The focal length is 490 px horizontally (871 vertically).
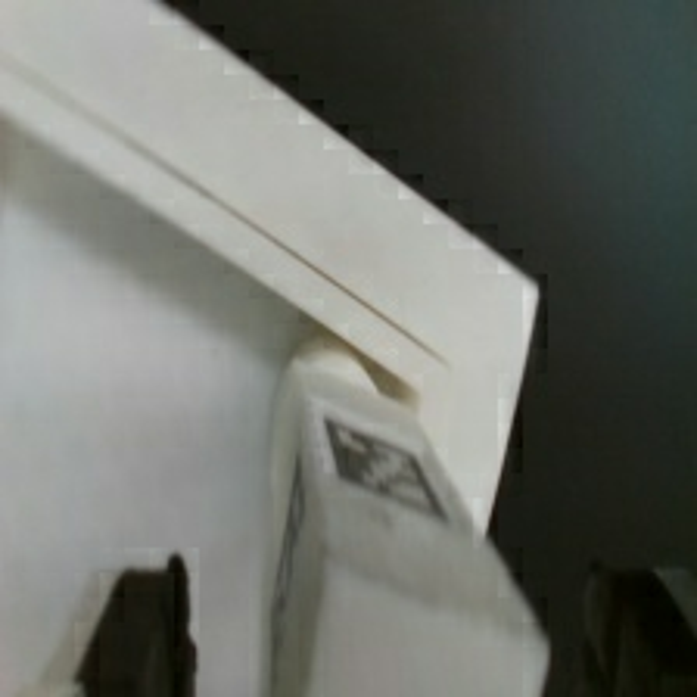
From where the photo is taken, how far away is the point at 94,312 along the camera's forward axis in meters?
0.145

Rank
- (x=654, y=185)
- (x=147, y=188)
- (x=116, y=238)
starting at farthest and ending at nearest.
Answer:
(x=654, y=185) > (x=116, y=238) > (x=147, y=188)

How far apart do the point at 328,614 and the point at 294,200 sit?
73 millimetres

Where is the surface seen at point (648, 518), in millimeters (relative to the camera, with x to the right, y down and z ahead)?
(108, 36, 180)

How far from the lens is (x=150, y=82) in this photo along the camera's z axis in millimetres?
119

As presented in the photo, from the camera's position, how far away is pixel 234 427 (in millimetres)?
153

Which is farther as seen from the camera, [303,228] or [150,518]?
[150,518]

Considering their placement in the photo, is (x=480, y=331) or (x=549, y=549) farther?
(x=549, y=549)

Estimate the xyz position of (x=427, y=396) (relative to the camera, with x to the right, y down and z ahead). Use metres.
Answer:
(0.020, 0.008, 0.135)

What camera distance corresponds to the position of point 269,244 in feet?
0.412

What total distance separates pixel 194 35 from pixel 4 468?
92mm

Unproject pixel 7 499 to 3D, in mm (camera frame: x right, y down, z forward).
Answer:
(-102, 26, 144)

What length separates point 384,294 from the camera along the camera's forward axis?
0.430ft

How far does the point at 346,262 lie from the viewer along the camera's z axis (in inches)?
5.08

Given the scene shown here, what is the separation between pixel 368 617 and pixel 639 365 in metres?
0.148

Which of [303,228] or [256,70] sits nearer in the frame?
[303,228]

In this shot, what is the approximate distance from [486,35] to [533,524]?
0.312 feet

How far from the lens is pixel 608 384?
0.572 feet

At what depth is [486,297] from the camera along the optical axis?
13.6 cm

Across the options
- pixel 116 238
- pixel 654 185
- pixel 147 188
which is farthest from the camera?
pixel 654 185

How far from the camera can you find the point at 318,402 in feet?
0.355

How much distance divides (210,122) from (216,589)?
82mm

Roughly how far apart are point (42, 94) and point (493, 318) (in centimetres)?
11.7
